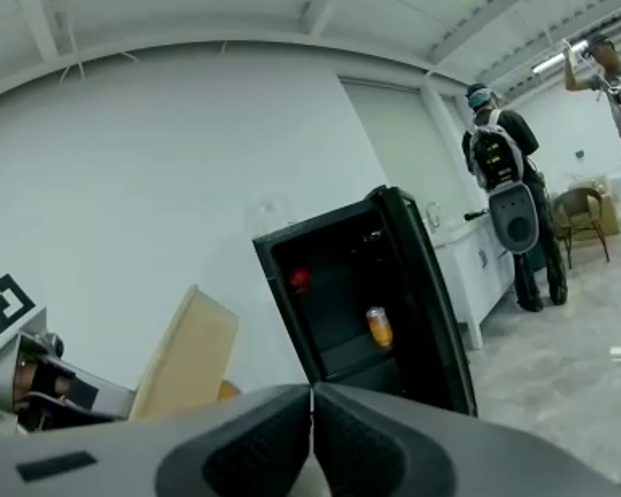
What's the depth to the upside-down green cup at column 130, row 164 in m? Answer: No upside-down green cup in this image.
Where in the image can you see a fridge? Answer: column 351, row 291
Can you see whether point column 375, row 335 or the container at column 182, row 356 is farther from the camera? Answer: Point column 375, row 335.
